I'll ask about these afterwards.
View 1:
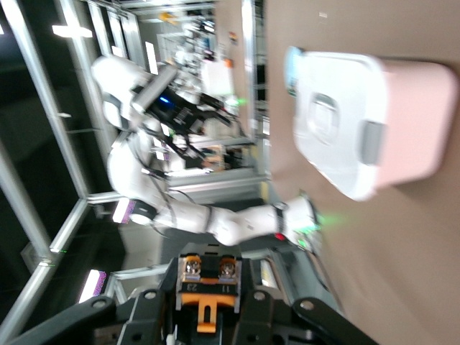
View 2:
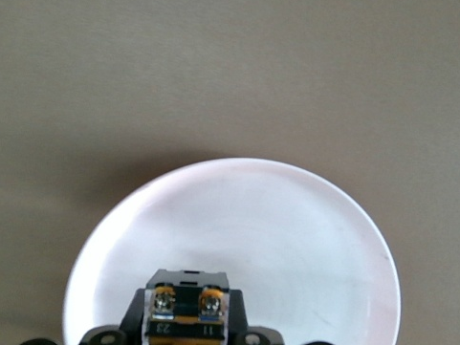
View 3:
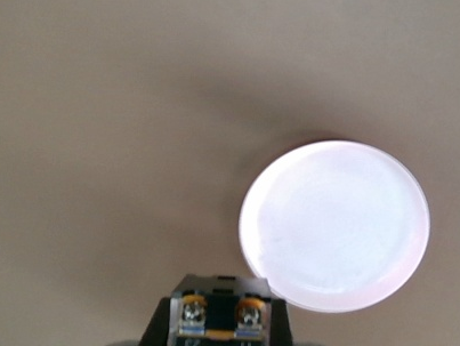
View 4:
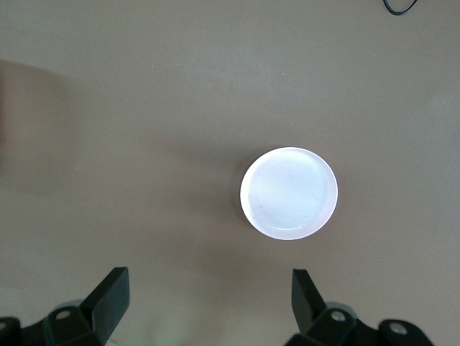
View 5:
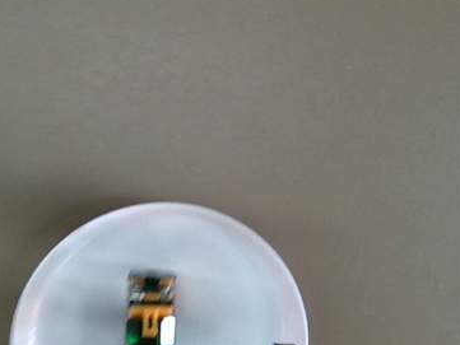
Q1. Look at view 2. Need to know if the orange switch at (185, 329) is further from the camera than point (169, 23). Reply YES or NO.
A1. NO.

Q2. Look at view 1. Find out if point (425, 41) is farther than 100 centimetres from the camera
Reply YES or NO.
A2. NO.

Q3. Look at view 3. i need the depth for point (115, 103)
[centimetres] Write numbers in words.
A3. Forty-four centimetres.

